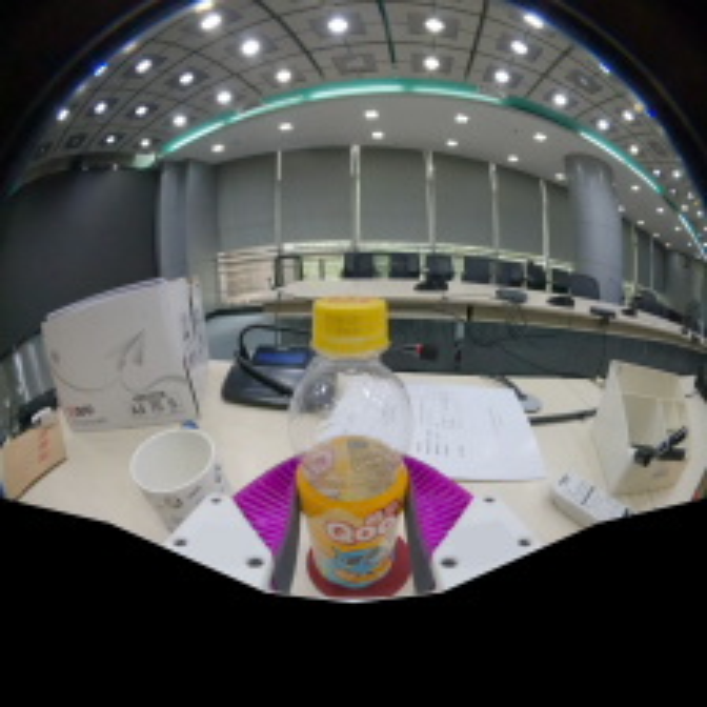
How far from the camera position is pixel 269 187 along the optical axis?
4.321 meters

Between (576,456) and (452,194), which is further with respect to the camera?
(452,194)

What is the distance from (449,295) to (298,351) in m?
1.214

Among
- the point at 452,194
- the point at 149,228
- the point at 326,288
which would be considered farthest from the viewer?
the point at 452,194

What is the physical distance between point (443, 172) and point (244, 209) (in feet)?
12.663

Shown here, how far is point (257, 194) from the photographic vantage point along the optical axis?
4.353 m

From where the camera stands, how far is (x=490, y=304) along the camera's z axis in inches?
54.78

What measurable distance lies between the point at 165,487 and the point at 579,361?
2149 mm

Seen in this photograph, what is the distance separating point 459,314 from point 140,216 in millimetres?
4683

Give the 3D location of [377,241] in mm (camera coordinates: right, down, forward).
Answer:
(427, -2032, 4752)

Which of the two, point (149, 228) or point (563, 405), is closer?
point (563, 405)

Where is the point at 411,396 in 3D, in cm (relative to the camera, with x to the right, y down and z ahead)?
(9.3, 6.9, 43.0)

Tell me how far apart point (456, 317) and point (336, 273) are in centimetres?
377.7

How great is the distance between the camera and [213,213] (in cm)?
424.5

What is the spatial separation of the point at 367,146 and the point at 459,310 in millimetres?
4451

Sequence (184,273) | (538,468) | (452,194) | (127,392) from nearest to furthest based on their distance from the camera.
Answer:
(538,468) → (127,392) → (184,273) → (452,194)

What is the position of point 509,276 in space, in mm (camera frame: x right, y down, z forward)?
(2845, -1397, 4320)

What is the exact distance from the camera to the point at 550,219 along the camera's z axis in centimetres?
430.7

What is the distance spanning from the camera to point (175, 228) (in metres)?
3.600

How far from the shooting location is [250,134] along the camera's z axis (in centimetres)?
303.8

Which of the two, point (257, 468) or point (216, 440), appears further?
point (216, 440)

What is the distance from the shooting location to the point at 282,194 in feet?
14.402

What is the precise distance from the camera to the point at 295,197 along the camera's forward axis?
14.517 ft
